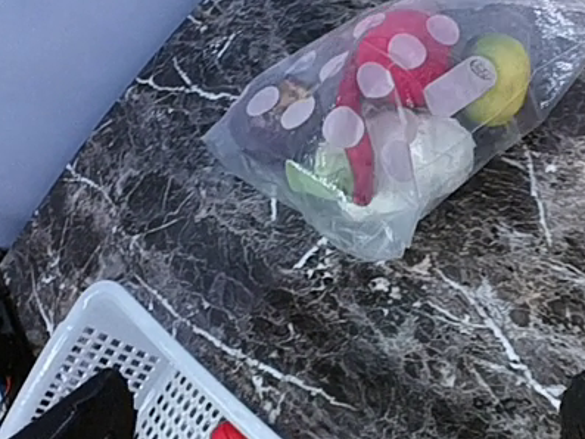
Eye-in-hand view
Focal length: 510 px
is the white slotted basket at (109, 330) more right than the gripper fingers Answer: No
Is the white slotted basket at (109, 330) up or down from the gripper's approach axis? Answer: down
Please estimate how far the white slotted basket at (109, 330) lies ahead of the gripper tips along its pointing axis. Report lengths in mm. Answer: 206
